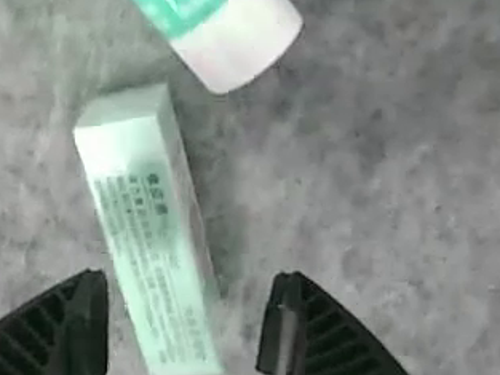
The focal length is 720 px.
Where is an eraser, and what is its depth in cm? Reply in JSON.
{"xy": [150, 227], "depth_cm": 13.9}
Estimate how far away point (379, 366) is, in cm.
10.4
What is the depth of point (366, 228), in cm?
15.1
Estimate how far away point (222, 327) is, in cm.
16.0
